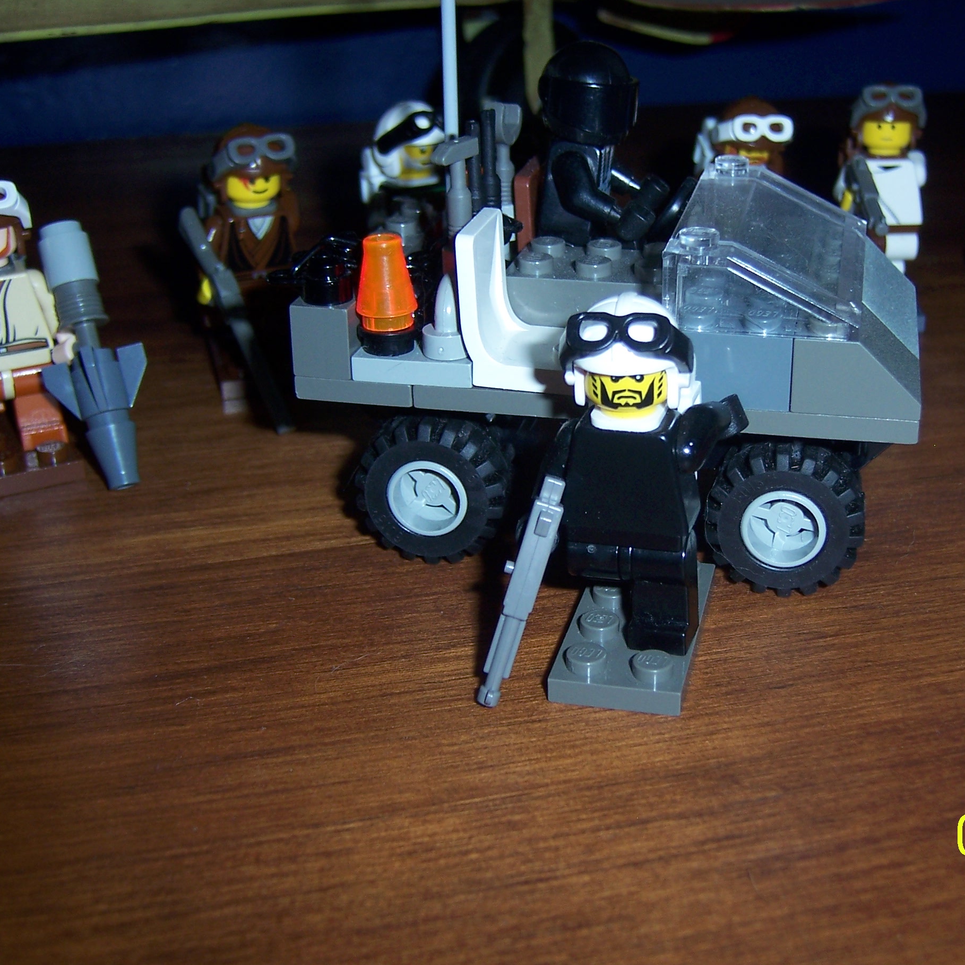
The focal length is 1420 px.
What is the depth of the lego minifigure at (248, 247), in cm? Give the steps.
Edge pixels: (239, 125), (244, 409)
Real span: about 5.3 cm
Span in the image = sqrt((244 - 239)^2 + (409 - 125)^2) = 284 px
Depth = focal length * real span / span in the image = 1420 * 5.3 / 284 = 26.5 cm
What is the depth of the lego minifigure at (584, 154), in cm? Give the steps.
Edge pixels: (586, 41), (585, 243)
Real span: about 2.9 cm
Span in the image = sqrt((586 - 585)^2 + (243 - 41)^2) = 202 px
Depth = focal length * real span / span in the image = 1420 * 2.9 / 202 = 20.4 cm
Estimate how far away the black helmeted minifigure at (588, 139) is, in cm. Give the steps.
Edge pixels: (586, 41), (585, 244)
Real span: about 3.0 cm
Span in the image = sqrt((586 - 585)^2 + (244 - 41)^2) = 203 px
Depth = focal length * real span / span in the image = 1420 * 3.0 / 203 = 21.0 cm
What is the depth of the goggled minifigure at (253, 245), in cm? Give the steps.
Edge pixels: (245, 123), (245, 408)
Real span: about 5.3 cm
Span in the image = 408 - 123 = 285 px
Depth = focal length * real span / span in the image = 1420 * 5.3 / 285 = 26.4 cm
